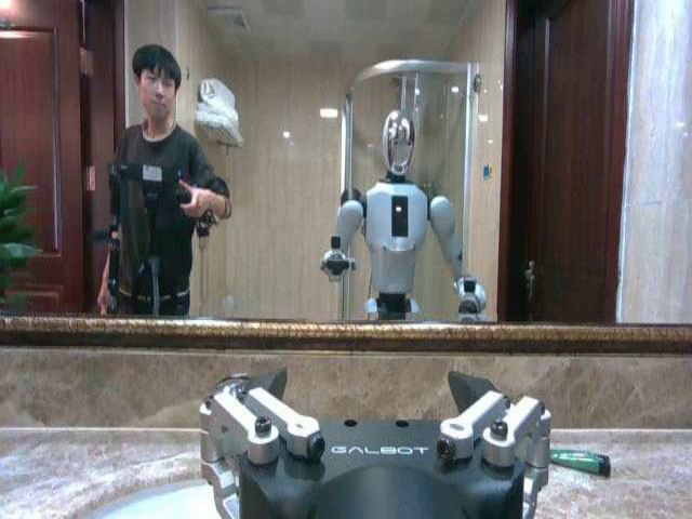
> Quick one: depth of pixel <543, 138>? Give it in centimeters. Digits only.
177.8
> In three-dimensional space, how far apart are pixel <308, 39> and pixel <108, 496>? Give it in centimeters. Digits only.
287.1
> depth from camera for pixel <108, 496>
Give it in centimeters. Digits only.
52.3
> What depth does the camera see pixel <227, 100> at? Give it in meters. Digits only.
2.552
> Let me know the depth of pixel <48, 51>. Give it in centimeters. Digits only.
182.3
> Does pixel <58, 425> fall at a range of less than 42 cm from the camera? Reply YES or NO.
NO
